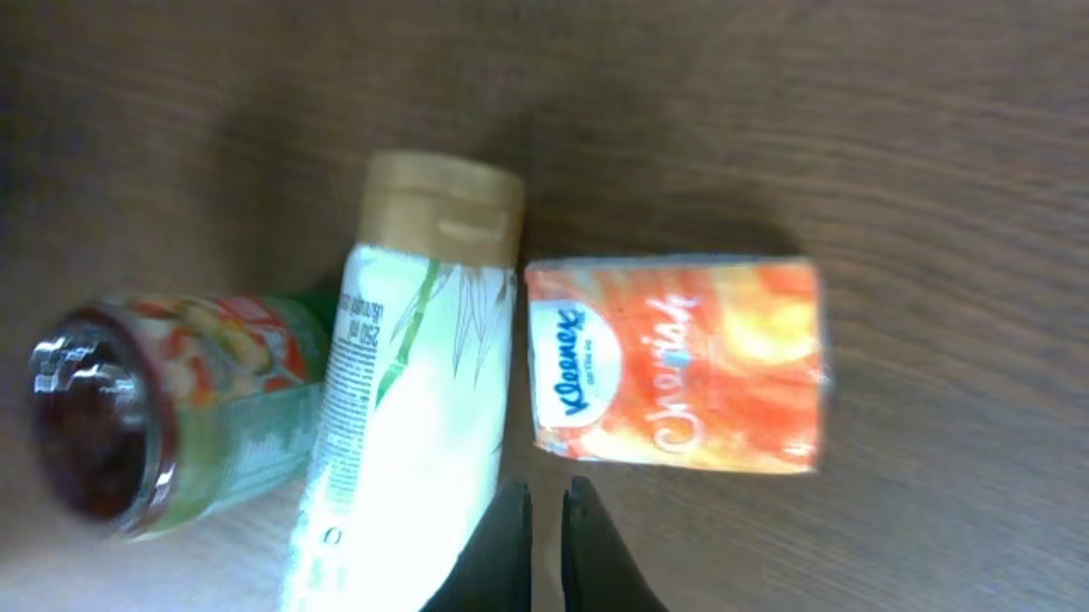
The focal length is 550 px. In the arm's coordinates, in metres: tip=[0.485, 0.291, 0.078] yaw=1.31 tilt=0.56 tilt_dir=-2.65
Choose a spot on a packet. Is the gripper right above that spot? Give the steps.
Packet: at (678, 368)
Where the gripper would land: (618, 435)
Error right in the picture ≈ 0.015 m
Error up in the picture ≈ 0.018 m
Picture right, in the arm's axes = (cos(yaw), sin(yaw)) = (cos(1.31), sin(1.31)) = (0.258, 0.966)
Picture up, in the arm's axes = (-sin(yaw), cos(yaw)) = (-0.966, 0.258)
Move = error right · picture right + error up · picture up = 0.015 · (0.258, 0.966) + 0.018 · (-0.966, 0.258) = (-0.014, 0.019) m
New position = tip + move = (0.485, 0.291) + (-0.014, 0.019) = (0.471, 0.310) m
Distance to move = √((-0.014)² + 0.019²) = 0.024 m
Lined up (within 0.02 m)? 0.024 ≥ 0.02, so no
